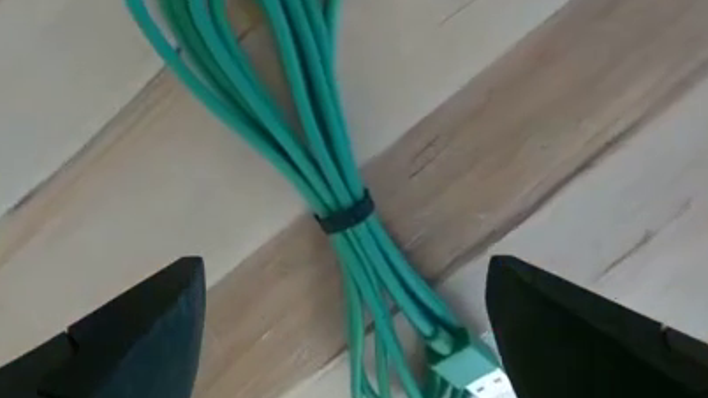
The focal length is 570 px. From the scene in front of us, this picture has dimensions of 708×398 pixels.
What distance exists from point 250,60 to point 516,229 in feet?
0.292

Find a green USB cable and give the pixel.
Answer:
(289,73)

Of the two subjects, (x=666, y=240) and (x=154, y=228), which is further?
(x=666, y=240)

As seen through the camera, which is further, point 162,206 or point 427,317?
point 427,317

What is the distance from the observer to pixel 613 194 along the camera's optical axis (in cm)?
16.7

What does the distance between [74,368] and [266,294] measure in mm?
104

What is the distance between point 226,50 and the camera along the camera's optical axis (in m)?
0.127

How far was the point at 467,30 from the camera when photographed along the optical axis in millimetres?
141

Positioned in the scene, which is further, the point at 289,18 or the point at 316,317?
the point at 316,317

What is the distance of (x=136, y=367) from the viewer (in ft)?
0.228

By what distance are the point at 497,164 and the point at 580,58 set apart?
1.32 inches

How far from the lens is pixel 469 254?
169 mm

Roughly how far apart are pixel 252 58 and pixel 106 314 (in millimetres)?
78

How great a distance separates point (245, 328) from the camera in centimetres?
16.9

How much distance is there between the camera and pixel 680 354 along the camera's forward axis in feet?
0.235

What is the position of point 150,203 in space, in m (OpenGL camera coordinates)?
(-0.054, -0.001, -0.147)

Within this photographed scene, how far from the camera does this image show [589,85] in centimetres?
15.2

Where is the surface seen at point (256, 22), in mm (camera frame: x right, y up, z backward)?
(-23, 42, -131)
